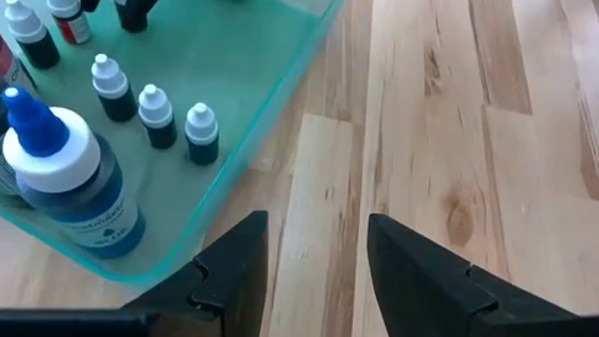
**Tell me which of the spot at pixel <15, 233> and the green tray @ <287, 75> is more distant from the lens.**
the green tray @ <287, 75>

**Where along the depth axis is the spot at pixel <375, 11>, counting from the camera? Round it.**
34 centimetres

**How far from the green tray @ <287, 75> is the spot at pixel <337, 70>? Round it.**
4 centimetres

**Relative to the camera, is the spot at pixel <578, 16> nearer than the spot at pixel <337, 70>?**
nope

**camera to the spot at pixel <396, 233> longer than camera to the spot at pixel <335, 68>?**
nope

**What is the Euclidean distance between the spot at pixel <396, 233> and the spot at pixel <210, 94>? Round it.**
21 centimetres

**What depth does the camera see the spot at pixel <210, 94> at? Round it.**
27 centimetres

